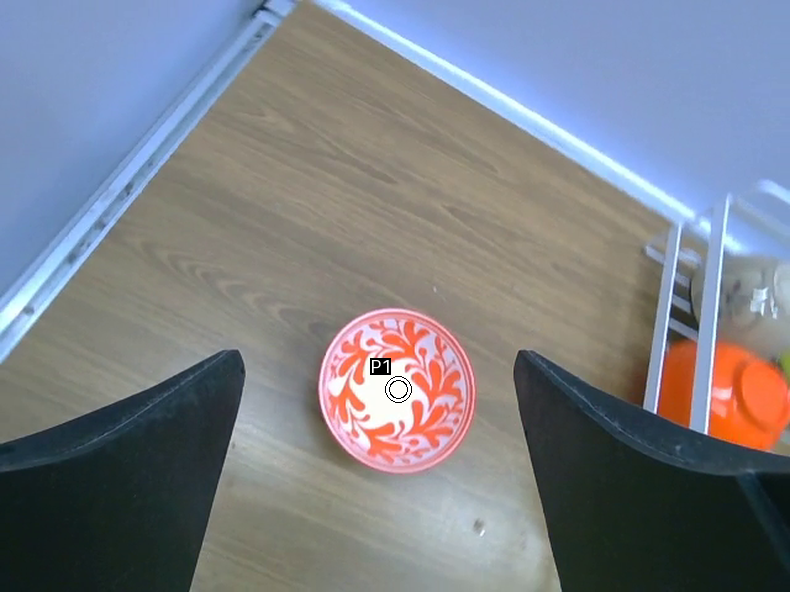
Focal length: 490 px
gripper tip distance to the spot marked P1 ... 24 centimetres.
